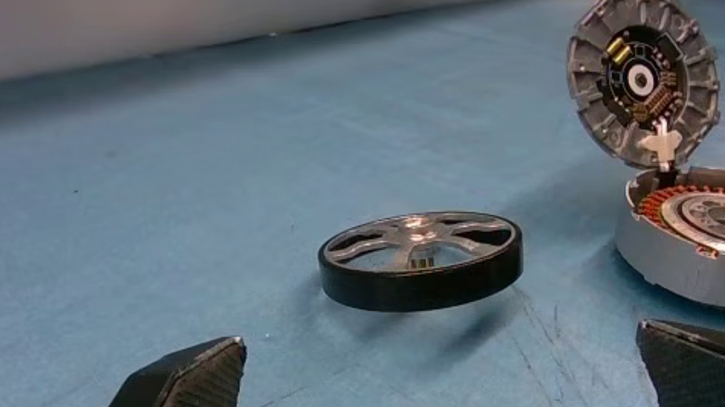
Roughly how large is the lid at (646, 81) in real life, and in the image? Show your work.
True size ≈ 8.3 cm
Opposite edges: (581, 21), (704, 135)
Size in pixels = √((704 - 581)² + (135 - 21)²) = 168 px
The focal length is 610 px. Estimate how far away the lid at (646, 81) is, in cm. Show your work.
Distance = focal length × true size / size in pixels = 610 × 8.3 / 168 = 30.1 cm
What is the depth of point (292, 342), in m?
0.235
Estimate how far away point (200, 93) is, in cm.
47.3
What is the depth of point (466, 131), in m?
0.425
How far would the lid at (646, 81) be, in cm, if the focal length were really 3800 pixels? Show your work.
Distance = focal length × true size / size in pixels = 3800 × 8.3 / 168 = 187.7 cm
